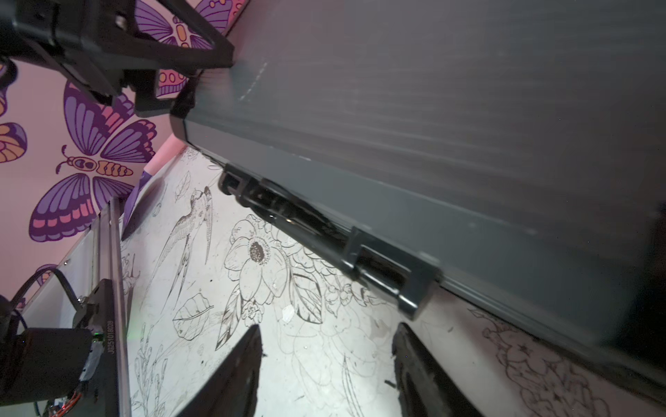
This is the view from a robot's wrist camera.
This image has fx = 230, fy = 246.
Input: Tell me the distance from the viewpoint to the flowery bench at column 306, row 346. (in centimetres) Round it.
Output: 17cm
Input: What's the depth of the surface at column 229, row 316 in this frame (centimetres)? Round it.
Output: 21cm
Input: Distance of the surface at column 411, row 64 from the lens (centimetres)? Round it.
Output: 9cm
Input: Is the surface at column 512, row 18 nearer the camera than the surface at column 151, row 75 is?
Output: yes
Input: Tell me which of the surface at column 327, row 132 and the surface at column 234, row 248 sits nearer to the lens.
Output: the surface at column 327, row 132
